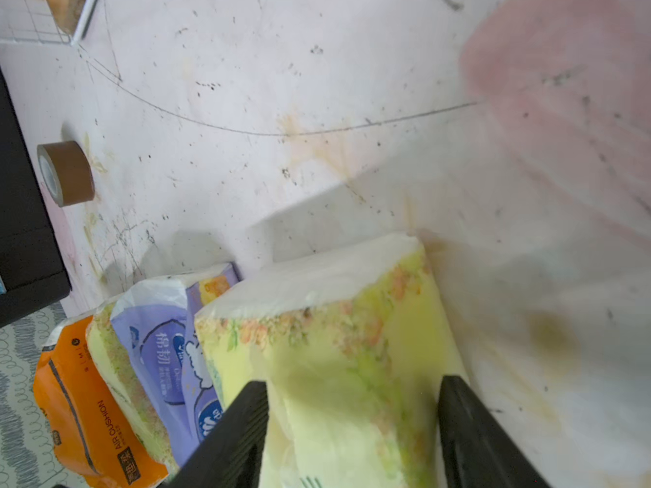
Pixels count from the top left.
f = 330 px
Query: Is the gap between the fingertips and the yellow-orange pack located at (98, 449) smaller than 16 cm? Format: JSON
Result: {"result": false}
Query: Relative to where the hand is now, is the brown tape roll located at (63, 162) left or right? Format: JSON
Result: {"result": "left"}
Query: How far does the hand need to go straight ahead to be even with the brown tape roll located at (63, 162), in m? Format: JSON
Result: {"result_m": 0.217}
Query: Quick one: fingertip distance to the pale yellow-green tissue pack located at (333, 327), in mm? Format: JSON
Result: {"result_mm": 24}
